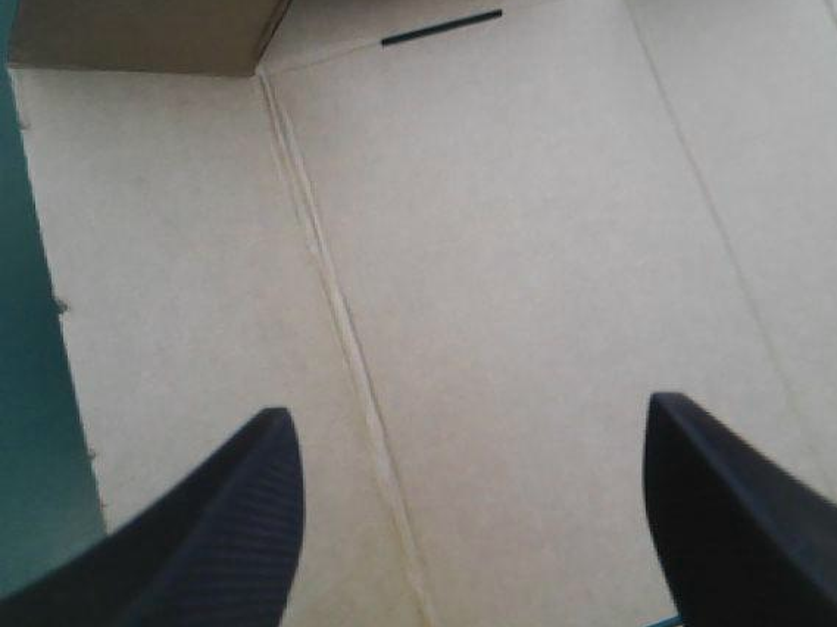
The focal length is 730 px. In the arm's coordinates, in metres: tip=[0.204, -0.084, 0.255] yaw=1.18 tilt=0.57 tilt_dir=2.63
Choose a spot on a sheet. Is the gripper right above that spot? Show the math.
Sheet: at (22, 389)
Spot straight below the gripper: (437, 428)
Gap right in the picture: about -0.170 m
Gap up in the picture: about 0.022 m
Picture right, in the arm's axes = (cos(yaw), sin(yaw)) = (cos(1.18), sin(1.18)) = (0.381, 0.925)
Picture up, in the arm's axes = (-sin(yaw), cos(yaw)) = (-0.925, 0.381)
Move = gap right * picture right + gap up * picture up = -0.170 * (0.381, 0.925) + 0.022 * (-0.925, 0.381) = (-0.085, -0.149) m
Target = tip + move = (0.204, -0.084) + (-0.085, -0.149) = (0.119, -0.233) m
Length of the move = sqrt((-0.085)^2 + (-0.149)^2) = 0.172 m
Lined up (within 0.02 m)? 0.172 >= 0.02, so no
